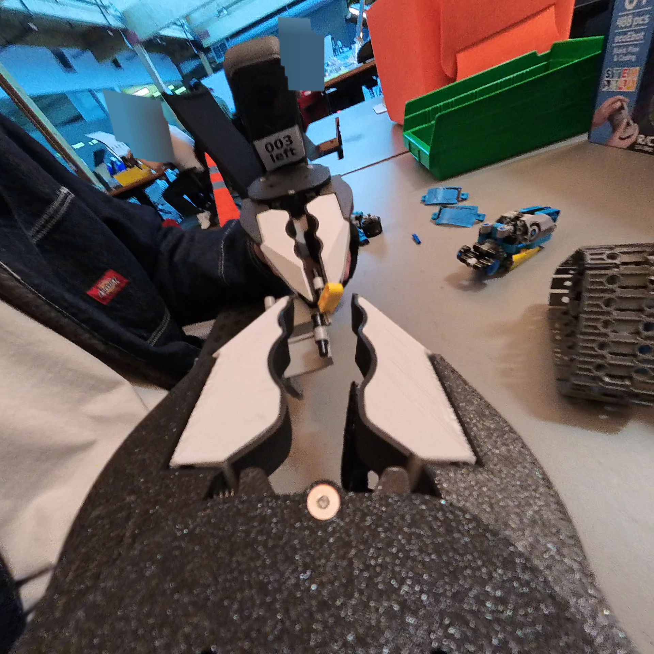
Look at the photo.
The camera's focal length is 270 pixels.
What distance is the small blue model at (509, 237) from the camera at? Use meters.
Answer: The depth of the small blue model at (509, 237) is 0.263 m.
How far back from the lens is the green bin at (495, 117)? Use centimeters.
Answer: The green bin at (495, 117) has a depth from the camera of 42.1 cm.
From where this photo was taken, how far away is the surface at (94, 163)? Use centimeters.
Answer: From where the picture was taken, the surface at (94, 163) is about 406.9 cm away.
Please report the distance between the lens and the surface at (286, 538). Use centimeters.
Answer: Along the camera's viewing axis, the surface at (286, 538) is 4.7 cm out.
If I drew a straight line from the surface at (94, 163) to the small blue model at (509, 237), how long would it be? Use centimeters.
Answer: The distance of the surface at (94, 163) from the small blue model at (509, 237) is about 575.1 cm.
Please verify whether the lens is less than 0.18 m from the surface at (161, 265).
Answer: No
